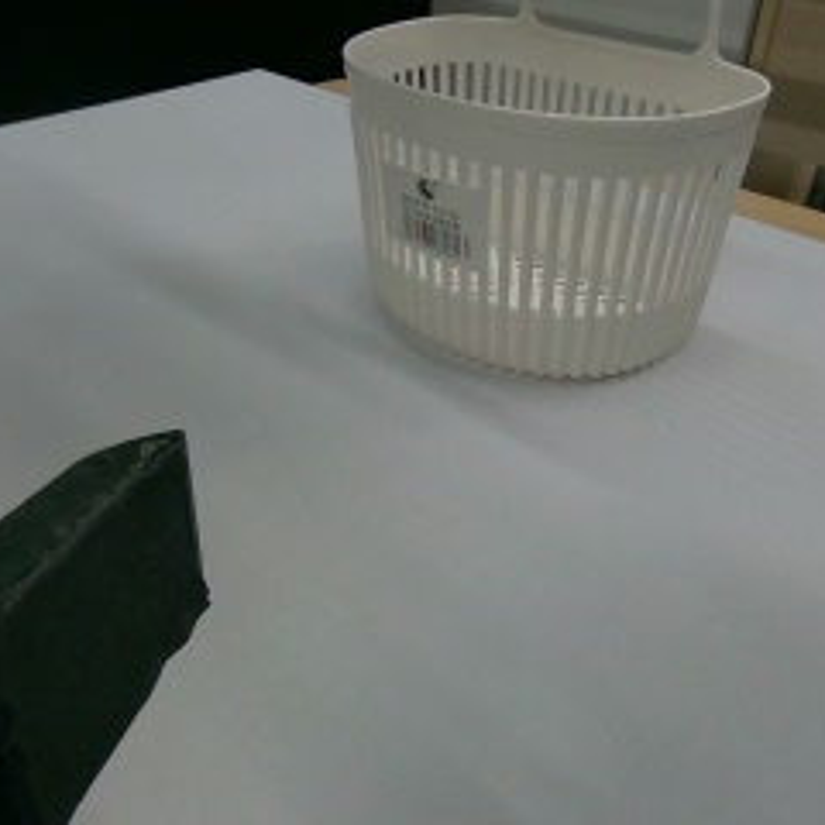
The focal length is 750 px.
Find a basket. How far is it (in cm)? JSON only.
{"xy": [548, 207], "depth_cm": 24.3}
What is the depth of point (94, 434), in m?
0.256
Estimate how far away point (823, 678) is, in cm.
19.0
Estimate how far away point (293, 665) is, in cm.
18.8
